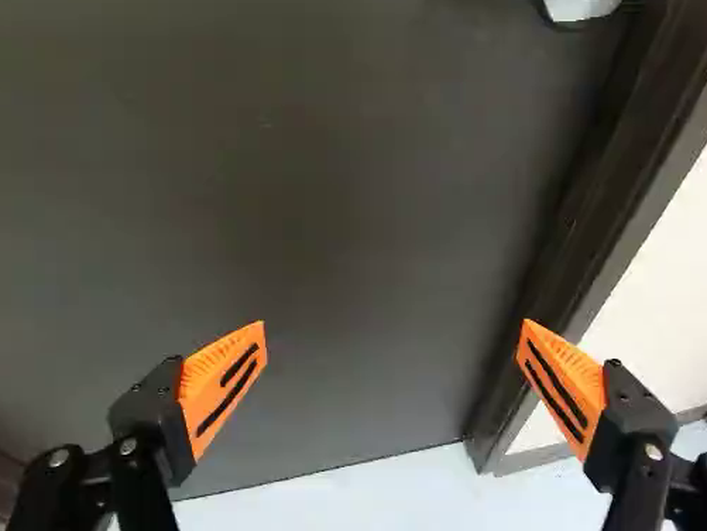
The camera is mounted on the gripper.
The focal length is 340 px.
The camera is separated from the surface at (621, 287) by 41.6 centimeters.
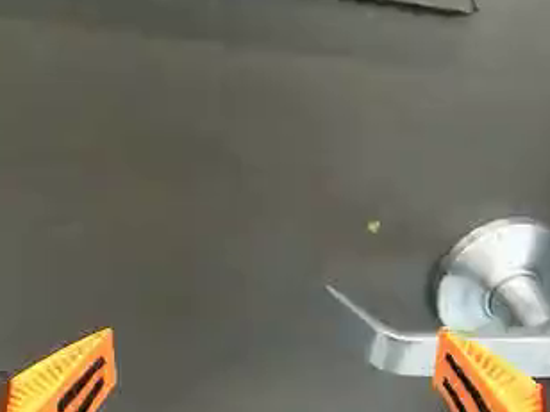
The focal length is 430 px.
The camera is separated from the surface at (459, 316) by 26.9 centimeters.
